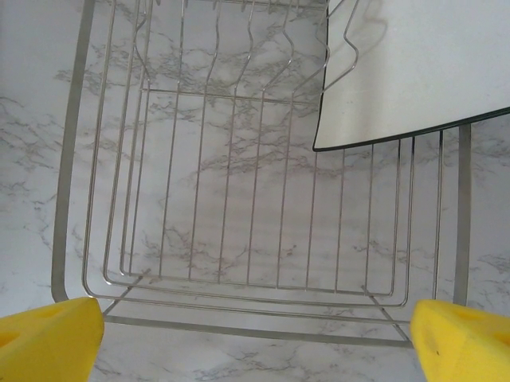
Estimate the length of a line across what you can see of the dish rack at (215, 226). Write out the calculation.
Actual size ~ 32.0 cm
Opposite edges: (61, 155), (470, 178)
Size in the image = sqrt((470 - 61)**2 + (178 - 155)**2) = 410 px
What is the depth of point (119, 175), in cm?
35.1
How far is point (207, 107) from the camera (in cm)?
35.6
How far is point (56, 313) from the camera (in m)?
0.08
